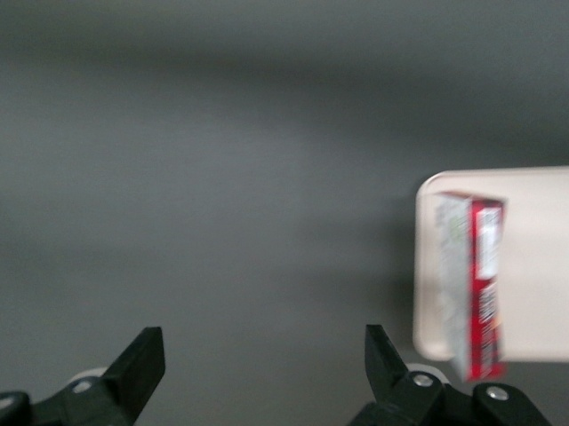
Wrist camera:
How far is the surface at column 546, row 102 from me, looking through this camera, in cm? 44.0
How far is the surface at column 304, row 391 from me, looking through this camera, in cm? 52.3
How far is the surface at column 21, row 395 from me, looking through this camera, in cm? 10.0
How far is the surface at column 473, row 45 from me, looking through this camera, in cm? 43.9
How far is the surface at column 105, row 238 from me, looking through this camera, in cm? 51.6
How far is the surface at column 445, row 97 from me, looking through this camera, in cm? 45.0
